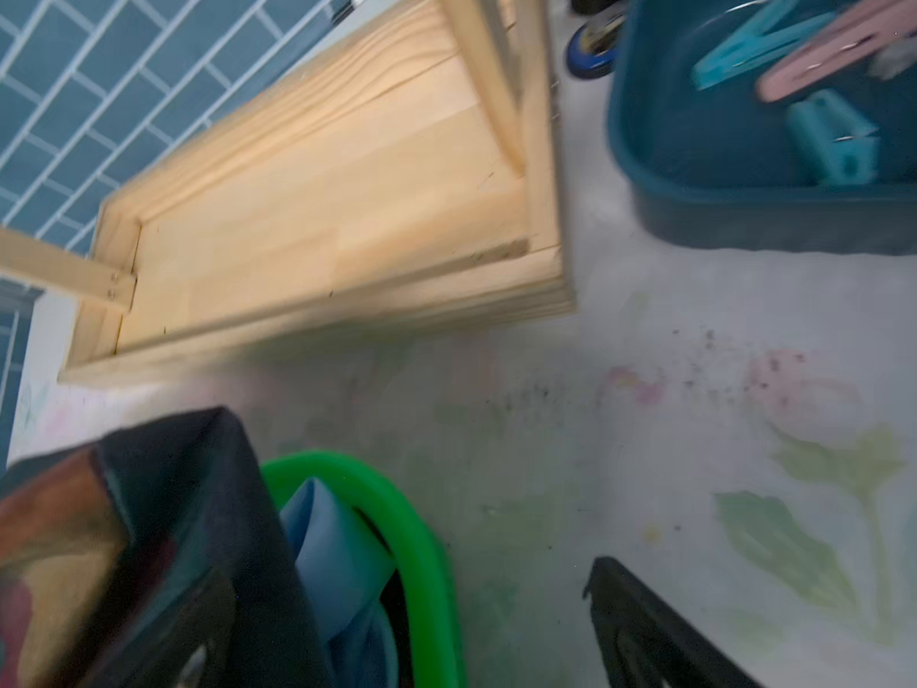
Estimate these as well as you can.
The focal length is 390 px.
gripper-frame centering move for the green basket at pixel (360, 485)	19 millimeters to the left / 38 millimeters down
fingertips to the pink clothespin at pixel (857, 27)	297 millimeters
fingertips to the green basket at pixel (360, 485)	80 millimeters
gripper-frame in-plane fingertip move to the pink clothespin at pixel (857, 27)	208 millimeters to the right / 135 millimeters up
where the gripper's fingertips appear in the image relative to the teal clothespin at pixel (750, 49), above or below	below
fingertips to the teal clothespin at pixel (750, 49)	298 millimeters
